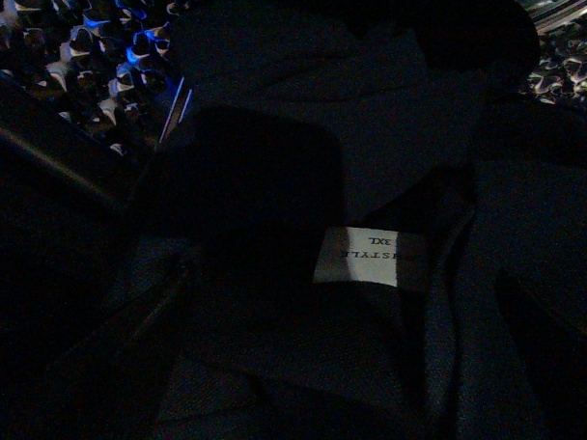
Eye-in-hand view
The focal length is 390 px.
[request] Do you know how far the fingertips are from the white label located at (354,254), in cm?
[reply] 5.4 cm, roughly.
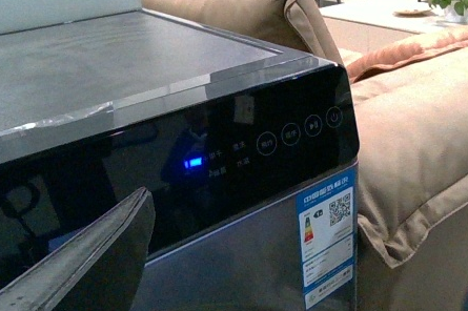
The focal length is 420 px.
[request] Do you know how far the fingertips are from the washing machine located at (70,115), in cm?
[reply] 23.0 cm, roughly.
